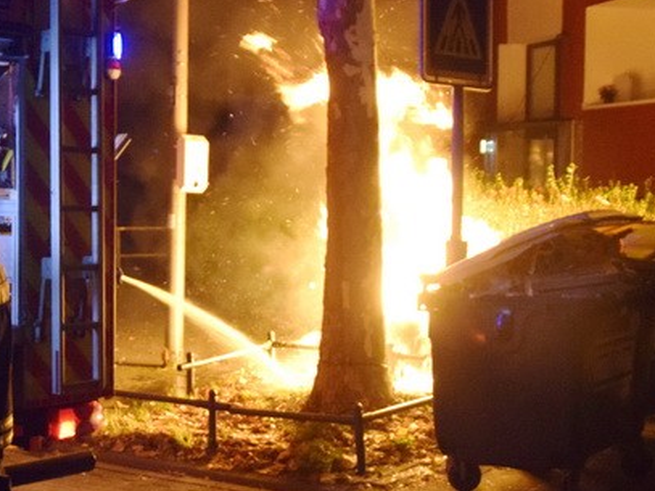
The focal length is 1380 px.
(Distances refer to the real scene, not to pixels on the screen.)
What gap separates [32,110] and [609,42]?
51.0ft

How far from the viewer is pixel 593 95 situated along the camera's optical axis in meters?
20.7

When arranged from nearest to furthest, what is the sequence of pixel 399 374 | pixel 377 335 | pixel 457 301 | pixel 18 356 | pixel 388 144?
pixel 18 356, pixel 457 301, pixel 377 335, pixel 399 374, pixel 388 144

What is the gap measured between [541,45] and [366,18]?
1279 cm

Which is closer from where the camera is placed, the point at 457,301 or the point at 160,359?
the point at 457,301

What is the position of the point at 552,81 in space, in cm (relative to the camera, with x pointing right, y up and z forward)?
(345, 255, 2209)

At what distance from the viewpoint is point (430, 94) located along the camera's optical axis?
19.4 meters

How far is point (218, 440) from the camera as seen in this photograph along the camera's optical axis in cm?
929

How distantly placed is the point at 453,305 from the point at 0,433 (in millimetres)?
3022

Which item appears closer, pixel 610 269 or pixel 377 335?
pixel 610 269

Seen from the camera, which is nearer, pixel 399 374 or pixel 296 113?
pixel 399 374

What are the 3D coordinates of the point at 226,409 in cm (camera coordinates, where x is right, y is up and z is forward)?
(-65, -105, 881)

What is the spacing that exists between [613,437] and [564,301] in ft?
3.03

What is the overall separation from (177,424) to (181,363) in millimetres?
1625

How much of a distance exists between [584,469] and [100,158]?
364 centimetres

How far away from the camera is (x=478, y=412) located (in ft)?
25.4

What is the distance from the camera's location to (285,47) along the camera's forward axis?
23023mm

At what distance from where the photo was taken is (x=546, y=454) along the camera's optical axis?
7.55 m

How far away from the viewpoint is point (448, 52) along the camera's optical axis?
8754mm

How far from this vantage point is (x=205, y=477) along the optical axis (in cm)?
864

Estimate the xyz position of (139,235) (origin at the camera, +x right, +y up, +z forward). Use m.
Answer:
(-3.02, 0.16, 21.98)

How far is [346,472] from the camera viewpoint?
8.50 meters

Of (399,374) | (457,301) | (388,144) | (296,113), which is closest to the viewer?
(457,301)
